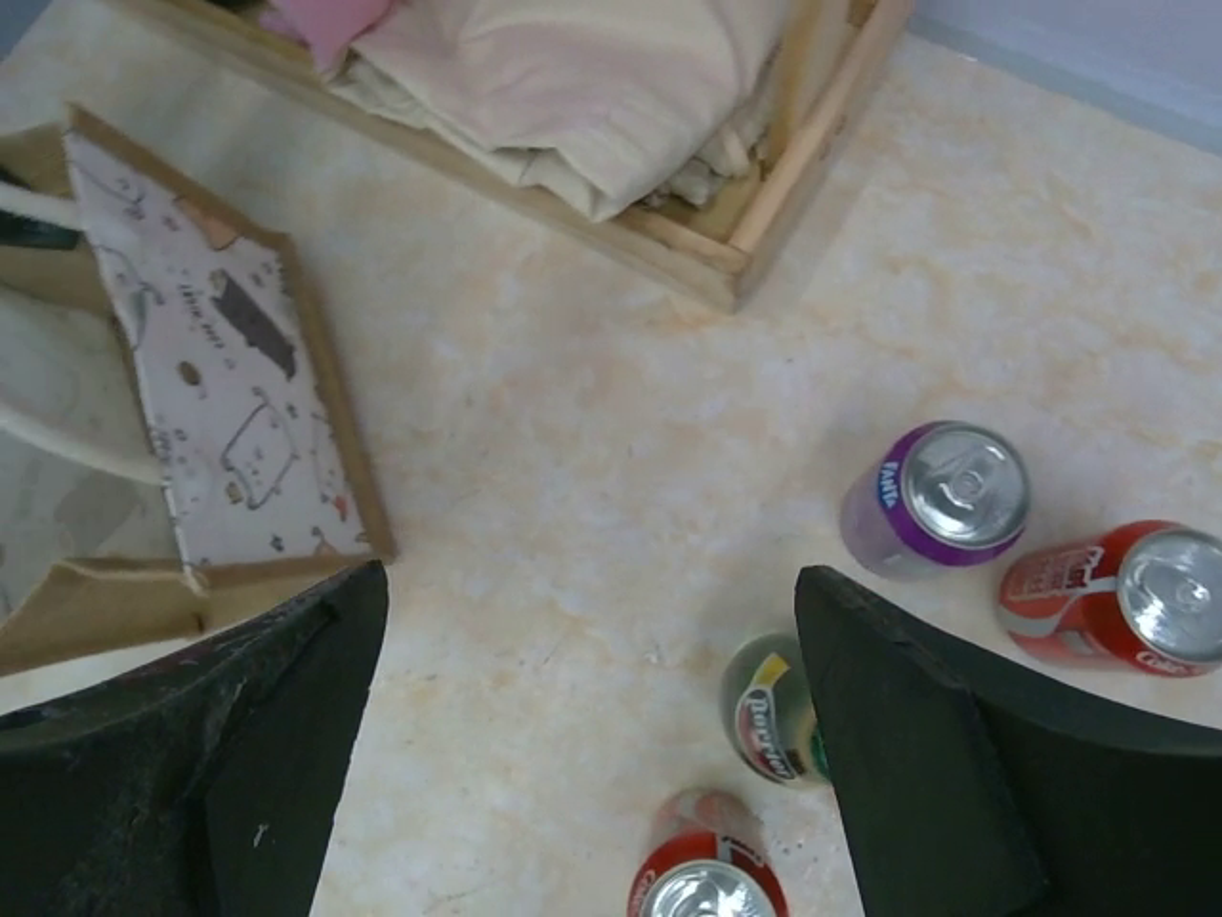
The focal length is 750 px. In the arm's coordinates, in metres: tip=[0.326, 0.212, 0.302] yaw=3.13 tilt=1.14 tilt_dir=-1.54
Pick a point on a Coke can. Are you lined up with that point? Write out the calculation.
Coke can: at (707, 868)
Spot straight below the gripper: (644, 631)
Gap right in the picture ≈ 0.028 m
Gap up in the picture ≈ -0.097 m
Picture right, in the arm's axes = (cos(yaw), sin(yaw)) = (cos(3.13), sin(3.13)) = (-1.000, 0.012)
Picture up, in the arm's axes = (-sin(yaw), cos(yaw)) = (-0.012, -1.000)
Move = gap right * picture right + gap up * picture up = 0.028 * (-1.000, 0.012) + (-0.097) * (-0.012, -1.000) = (-0.027, 0.097) m
Goal = tip + move = (0.326, 0.212) + (-0.027, 0.097) = (0.299, 0.309) m
Length of the move = sqrt((-0.027)^2 + 0.097^2) = 0.101 m
Lined up (within 0.02 m)? 0.101 >= 0.02, so no
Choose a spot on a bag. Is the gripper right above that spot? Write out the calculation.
Bag: at (197, 295)
Spot straight below the gripper: (644, 631)
Gap right in the picture ≈ -0.212 m
Gap up in the picture ≈ 0.154 m
Picture right, in the arm's axes = (cos(yaw), sin(yaw)) = (cos(3.13), sin(3.13)) = (-1.000, 0.012)
Picture up, in the arm's axes = (-sin(yaw), cos(yaw)) = (-0.012, -1.000)
Move = gap right * picture right + gap up * picture up = -0.212 * (-1.000, 0.012) + 0.154 * (-0.012, -1.000) = (0.210, -0.157) m
Goal = tip + move = (0.326, 0.212) + (0.210, -0.157) = (0.536, 0.055) m
Length of the move = sqrt(0.210^2 + (-0.157)^2) = 0.262 m
Lined up (within 0.02 m)? 0.262 >= 0.02, so no
